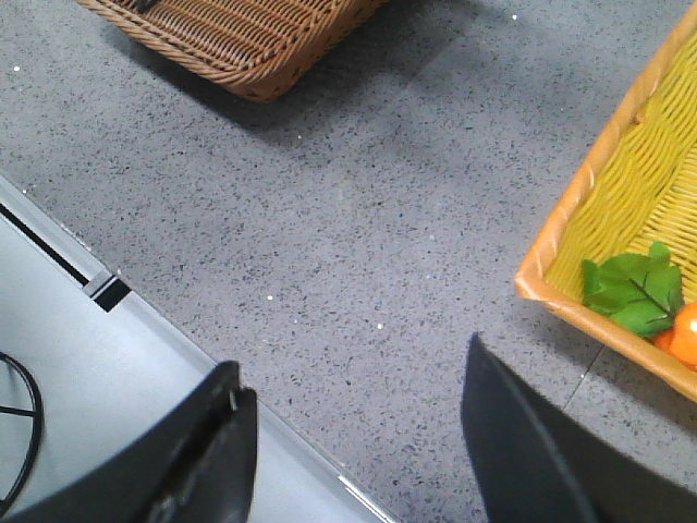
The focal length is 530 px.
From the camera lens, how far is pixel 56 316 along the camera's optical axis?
137.3 cm

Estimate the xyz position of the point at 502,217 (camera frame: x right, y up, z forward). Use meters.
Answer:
(0.106, 0.021, 0.360)

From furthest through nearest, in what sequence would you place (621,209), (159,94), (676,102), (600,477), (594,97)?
1. (159,94)
2. (594,97)
3. (676,102)
4. (621,209)
5. (600,477)

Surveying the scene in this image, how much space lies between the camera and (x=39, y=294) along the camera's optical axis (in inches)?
55.44

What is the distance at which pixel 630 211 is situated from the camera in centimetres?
32.3

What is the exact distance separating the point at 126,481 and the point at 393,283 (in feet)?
0.911

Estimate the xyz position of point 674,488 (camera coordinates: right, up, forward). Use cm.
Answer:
(4.0, -2.9, 6.6)

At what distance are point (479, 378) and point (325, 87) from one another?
0.371 m

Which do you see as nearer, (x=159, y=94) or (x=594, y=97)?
(x=594, y=97)

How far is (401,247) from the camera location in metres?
0.355

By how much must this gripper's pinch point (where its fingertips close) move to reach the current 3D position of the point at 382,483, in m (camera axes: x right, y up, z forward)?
(0.017, -0.091, 0.167)

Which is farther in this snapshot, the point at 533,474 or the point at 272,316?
the point at 272,316

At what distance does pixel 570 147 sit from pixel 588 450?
0.348 metres

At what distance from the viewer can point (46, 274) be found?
4.717 feet

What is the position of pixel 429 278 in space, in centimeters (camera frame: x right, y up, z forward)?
(5.4, -1.9, 34.2)

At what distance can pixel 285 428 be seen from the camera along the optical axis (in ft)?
0.998

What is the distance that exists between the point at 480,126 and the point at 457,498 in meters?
0.255

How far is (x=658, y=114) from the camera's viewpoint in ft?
1.116

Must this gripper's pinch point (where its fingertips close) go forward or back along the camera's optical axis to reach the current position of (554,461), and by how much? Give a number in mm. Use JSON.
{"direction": "back", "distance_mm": 44}

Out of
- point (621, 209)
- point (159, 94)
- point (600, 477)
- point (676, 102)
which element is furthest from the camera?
point (159, 94)

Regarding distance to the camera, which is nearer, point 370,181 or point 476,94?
point 370,181

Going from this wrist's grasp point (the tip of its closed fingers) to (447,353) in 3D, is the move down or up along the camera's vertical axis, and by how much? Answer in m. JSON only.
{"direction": "down", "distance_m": 0.030}

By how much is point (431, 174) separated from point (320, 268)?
10.7 cm

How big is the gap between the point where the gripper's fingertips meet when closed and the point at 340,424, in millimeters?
196

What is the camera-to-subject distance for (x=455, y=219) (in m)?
0.362

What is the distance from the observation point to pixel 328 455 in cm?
29.4

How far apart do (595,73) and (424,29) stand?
142 millimetres
